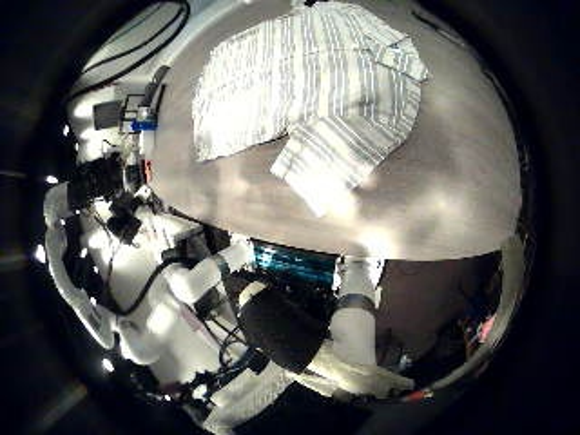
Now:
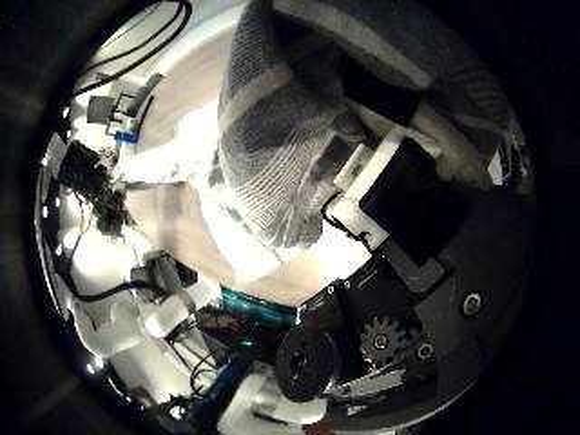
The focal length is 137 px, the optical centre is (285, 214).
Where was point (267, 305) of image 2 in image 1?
[303, 262]
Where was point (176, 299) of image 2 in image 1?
[208, 263]
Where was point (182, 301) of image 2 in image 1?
[214, 264]
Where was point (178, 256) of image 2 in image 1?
[211, 220]
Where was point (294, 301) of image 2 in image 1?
[336, 246]
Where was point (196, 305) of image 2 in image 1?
[229, 267]
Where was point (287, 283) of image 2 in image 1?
[328, 225]
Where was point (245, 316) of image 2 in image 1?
[280, 278]
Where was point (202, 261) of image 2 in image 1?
[236, 219]
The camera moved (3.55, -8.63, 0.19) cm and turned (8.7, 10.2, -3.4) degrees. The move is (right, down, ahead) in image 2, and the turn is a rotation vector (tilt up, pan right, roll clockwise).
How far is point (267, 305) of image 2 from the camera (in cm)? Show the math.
In image 1: (303, 262)
Lens distortion: too large to triangulate
Depth: about 42.8 cm
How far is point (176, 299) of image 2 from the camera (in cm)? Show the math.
In image 1: (208, 263)
Lens distortion: too large to triangulate
Depth: about 34.4 cm
